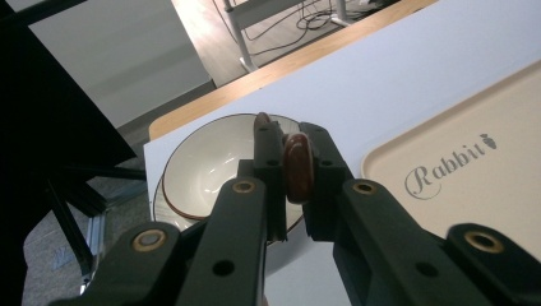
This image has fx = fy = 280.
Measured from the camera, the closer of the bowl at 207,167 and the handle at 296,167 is the handle.
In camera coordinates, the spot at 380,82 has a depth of 37.0 centimeters.
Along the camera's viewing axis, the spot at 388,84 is 36.2 centimeters out.
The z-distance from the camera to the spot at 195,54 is 166.5 centimeters.
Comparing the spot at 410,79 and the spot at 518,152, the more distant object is the spot at 410,79.
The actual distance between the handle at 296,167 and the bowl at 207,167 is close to 20.0 centimeters.
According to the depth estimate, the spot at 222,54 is 222.7 centimeters from the camera.
